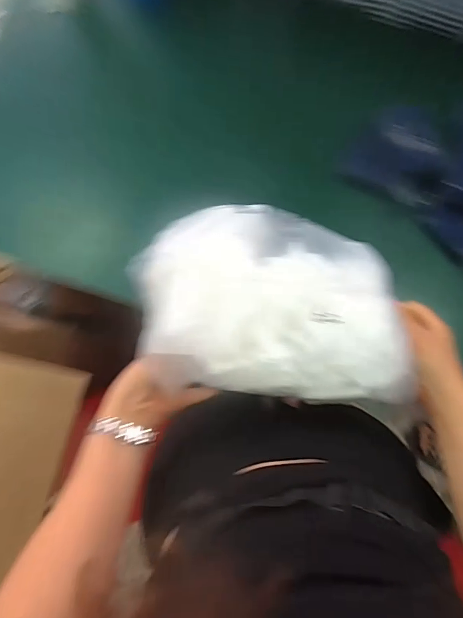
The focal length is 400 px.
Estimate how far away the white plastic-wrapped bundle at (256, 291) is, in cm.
42.2
